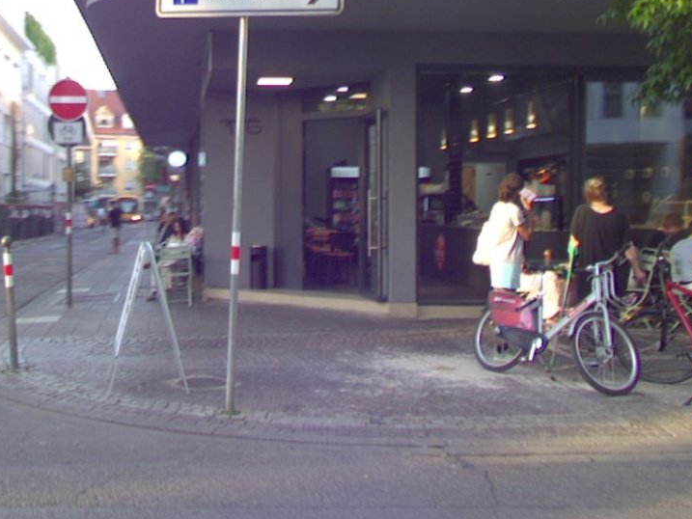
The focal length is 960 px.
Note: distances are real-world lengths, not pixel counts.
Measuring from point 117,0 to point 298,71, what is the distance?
299cm

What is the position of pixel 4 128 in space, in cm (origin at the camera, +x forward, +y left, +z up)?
(6046, 2240, 831)

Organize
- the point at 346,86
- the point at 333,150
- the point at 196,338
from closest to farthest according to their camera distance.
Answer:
the point at 196,338 < the point at 346,86 < the point at 333,150

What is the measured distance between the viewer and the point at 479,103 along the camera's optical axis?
19.7 meters

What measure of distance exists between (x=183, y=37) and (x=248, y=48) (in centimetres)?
104

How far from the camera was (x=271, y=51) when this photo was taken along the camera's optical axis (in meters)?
11.6

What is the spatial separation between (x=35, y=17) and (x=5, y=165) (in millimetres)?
16987

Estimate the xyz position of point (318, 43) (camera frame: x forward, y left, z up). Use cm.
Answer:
(1169, 35, 255)

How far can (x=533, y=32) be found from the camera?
1217 centimetres

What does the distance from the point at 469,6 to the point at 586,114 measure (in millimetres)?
4616

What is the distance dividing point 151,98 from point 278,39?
756 cm

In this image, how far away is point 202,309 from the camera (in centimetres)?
1282

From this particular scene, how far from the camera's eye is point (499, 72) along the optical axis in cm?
1482

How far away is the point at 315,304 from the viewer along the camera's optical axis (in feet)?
41.6

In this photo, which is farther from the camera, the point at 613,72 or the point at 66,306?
the point at 66,306

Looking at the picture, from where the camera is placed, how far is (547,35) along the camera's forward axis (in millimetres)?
12188

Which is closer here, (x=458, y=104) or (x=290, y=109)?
(x=290, y=109)

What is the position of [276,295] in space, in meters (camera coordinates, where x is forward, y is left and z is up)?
(13.07, 0.96, -0.48)

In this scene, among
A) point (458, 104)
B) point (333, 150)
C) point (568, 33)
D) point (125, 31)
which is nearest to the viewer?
point (125, 31)

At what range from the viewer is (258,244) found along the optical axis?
13.8 meters

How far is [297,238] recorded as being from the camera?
13710 mm

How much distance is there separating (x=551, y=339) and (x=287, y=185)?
612 centimetres

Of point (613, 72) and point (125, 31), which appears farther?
point (613, 72)
